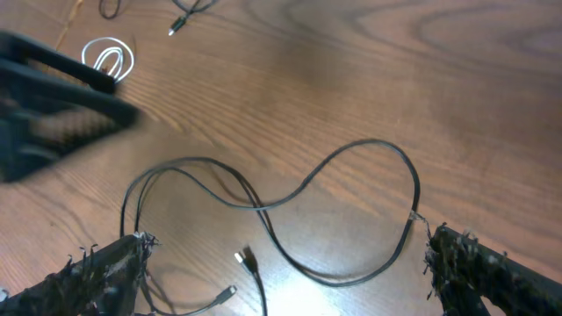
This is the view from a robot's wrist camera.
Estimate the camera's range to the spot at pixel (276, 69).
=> Approximately 0.44 m
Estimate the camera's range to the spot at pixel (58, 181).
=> Approximately 0.59 m
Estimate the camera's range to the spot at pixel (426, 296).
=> Approximately 0.30 m
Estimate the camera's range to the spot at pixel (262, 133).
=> Approximately 0.42 m
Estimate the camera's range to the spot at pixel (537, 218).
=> Approximately 0.28 m
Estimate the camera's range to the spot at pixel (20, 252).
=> Approximately 0.59 m
